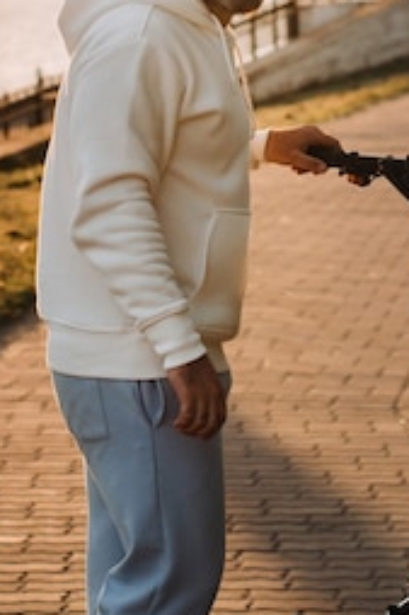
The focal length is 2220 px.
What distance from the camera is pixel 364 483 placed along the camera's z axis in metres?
7.33

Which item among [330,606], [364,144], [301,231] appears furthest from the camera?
[364,144]

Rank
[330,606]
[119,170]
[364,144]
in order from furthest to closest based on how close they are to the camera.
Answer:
[364,144]
[330,606]
[119,170]

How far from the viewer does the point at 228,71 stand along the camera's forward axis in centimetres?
372

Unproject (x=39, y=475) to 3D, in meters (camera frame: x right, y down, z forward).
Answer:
(-0.55, 0.56, 7.44)

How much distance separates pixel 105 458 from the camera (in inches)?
148

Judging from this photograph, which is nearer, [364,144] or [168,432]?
[168,432]

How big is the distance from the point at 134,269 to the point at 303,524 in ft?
10.7

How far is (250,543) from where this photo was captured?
6.51 meters

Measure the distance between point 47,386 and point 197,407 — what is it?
555 cm

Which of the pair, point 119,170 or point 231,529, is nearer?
point 119,170

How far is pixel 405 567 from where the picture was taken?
6231mm

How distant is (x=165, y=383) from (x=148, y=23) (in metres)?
0.60

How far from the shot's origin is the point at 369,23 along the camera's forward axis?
120 feet

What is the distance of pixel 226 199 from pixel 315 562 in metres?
2.68

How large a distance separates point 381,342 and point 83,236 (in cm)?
665

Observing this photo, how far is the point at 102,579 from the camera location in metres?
3.98

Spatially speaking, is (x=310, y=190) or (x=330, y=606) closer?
(x=330, y=606)

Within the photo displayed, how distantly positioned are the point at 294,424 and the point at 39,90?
24976 millimetres

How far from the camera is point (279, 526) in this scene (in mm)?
6707

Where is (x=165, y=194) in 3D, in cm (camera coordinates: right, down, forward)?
(-6, -19, 372)

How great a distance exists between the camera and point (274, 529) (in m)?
6.67

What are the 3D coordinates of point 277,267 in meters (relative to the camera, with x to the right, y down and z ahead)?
(0.41, -0.22, 12.49)
